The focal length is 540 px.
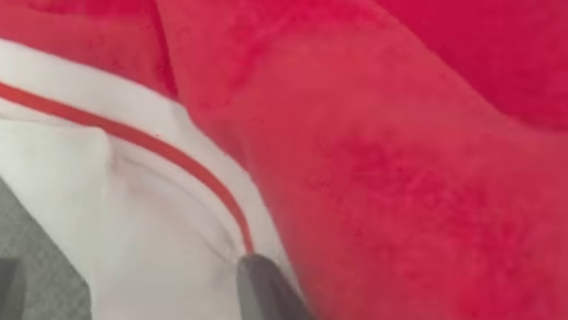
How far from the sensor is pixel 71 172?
0.120 metres

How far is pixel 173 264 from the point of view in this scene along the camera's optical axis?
0.109m

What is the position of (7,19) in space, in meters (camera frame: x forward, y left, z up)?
(0.127, 0.068, 0.036)

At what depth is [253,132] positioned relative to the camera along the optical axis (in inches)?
4.41

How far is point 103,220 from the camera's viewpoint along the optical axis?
11.4cm

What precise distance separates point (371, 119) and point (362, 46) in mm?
21

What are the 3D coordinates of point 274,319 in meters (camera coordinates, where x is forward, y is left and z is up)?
(0.084, 0.001, -0.025)

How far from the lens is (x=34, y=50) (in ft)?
0.414

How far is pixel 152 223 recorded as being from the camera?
113 mm

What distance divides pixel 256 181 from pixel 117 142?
0.117ft

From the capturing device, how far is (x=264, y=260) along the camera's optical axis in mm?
98

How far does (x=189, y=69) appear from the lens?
4.74 inches

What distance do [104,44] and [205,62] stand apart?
1.04 inches

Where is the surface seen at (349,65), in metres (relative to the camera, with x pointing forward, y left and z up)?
(0.118, -0.012, 0.019)

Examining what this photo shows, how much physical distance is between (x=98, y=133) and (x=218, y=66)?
0.031 meters

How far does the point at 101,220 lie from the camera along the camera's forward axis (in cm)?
11.4

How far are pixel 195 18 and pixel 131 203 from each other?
0.143 ft
